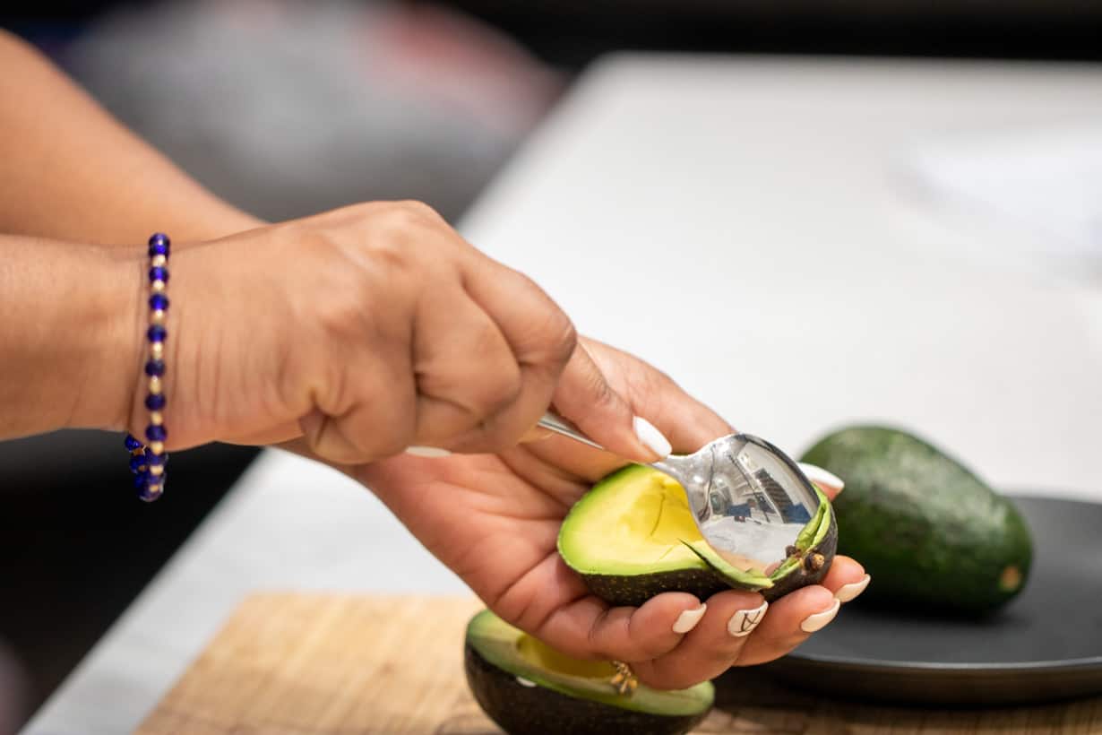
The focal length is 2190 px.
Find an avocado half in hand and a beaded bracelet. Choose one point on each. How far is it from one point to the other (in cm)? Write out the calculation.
Avocado half in hand: at (671, 547), depth ≈ 71.2 cm
Beaded bracelet: at (154, 371), depth ≈ 62.7 cm
Gap across the image ≈ 16.3 cm
Depth gap = 71.2 - 62.7 = 8.5 cm
Distance = sqrt(gap across the image^2 + depth gap^2) = sqrt(16.3^2 + 8.5^2) = 18.4 cm
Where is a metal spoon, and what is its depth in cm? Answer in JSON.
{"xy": [736, 495], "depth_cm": 71.0}
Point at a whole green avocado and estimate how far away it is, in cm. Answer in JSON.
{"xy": [924, 523], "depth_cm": 79.0}
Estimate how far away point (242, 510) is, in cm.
97.7
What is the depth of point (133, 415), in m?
0.644
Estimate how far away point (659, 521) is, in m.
0.739
